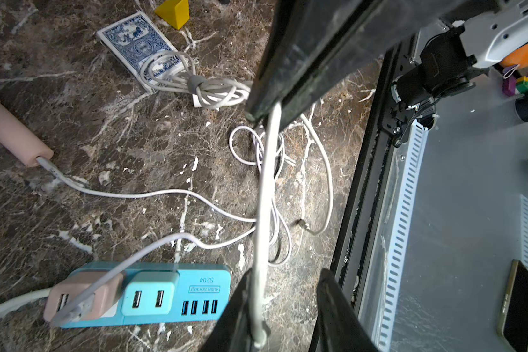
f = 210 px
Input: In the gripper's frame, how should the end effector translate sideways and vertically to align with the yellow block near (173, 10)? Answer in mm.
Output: It's 155mm left and 124mm up in the gripper's frame.
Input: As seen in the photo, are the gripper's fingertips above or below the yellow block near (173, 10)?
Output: The gripper's fingertips appear below the yellow block near (173, 10) in the photo.
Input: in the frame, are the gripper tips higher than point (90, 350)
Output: Yes.
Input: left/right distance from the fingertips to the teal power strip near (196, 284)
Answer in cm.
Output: For the teal power strip near (196, 284): 9.8cm left.
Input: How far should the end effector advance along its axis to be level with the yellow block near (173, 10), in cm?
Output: Still 29.5cm.
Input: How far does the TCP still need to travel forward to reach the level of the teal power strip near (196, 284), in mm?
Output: Still 94mm.
